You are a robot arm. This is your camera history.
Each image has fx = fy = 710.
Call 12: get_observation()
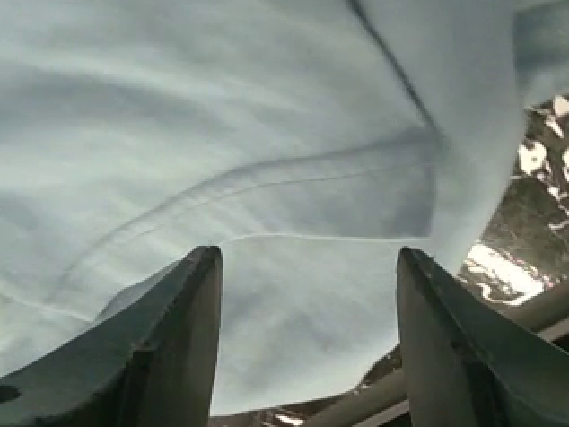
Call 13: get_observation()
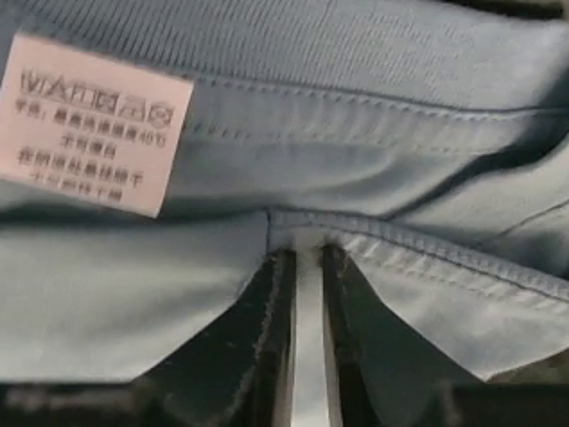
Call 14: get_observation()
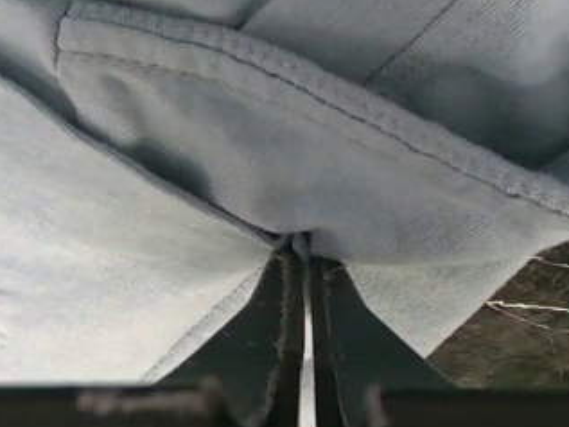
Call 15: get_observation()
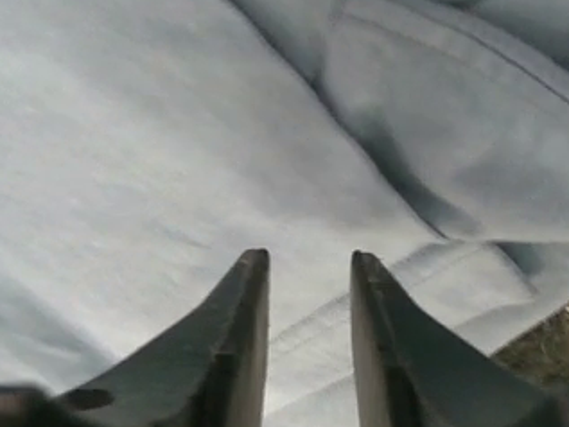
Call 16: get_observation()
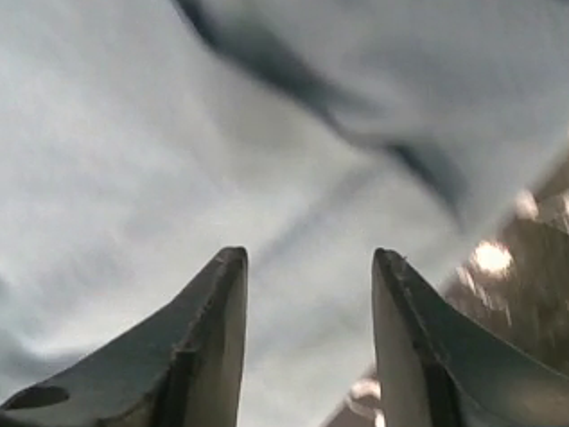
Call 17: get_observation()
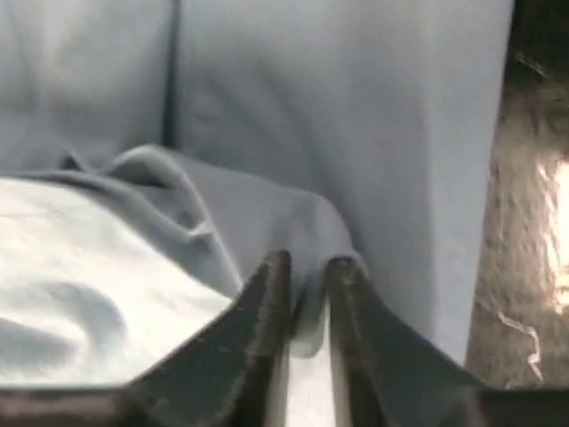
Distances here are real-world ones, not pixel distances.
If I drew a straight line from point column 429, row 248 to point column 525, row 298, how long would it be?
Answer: 34 millimetres
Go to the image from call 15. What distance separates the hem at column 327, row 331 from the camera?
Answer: 213 millimetres
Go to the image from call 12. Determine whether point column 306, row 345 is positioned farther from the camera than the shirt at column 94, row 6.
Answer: yes
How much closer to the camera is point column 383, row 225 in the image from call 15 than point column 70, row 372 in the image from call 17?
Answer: 80 millimetres
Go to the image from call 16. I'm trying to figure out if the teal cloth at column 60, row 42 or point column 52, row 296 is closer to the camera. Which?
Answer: the teal cloth at column 60, row 42
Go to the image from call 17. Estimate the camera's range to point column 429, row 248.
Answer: 205 millimetres
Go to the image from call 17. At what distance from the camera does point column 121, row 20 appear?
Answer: 200 millimetres
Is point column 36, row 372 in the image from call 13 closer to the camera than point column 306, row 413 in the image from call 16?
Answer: yes
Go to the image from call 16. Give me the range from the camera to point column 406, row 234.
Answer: 180 millimetres
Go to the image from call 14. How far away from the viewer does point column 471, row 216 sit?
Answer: 115 millimetres
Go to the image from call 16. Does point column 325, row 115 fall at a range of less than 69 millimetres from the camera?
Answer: no
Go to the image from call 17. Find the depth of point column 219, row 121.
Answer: 208 millimetres
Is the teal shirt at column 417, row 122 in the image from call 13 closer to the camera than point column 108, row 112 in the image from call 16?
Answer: yes
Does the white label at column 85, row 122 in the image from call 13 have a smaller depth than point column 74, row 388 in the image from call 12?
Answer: no
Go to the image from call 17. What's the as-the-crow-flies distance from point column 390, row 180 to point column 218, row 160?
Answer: 52 millimetres
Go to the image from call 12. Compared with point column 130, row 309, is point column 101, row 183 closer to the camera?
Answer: no
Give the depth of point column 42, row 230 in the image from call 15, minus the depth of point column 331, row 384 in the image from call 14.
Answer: 132 millimetres
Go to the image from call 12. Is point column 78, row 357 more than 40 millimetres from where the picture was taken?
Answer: yes
